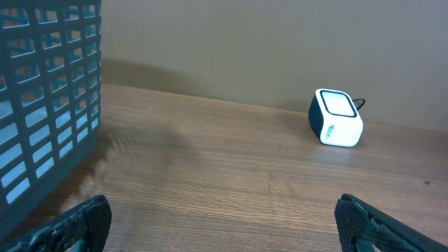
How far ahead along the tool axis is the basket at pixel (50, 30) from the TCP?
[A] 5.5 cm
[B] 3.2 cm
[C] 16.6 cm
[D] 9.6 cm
C
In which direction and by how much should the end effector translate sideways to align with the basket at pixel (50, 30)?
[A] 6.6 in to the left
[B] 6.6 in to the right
A
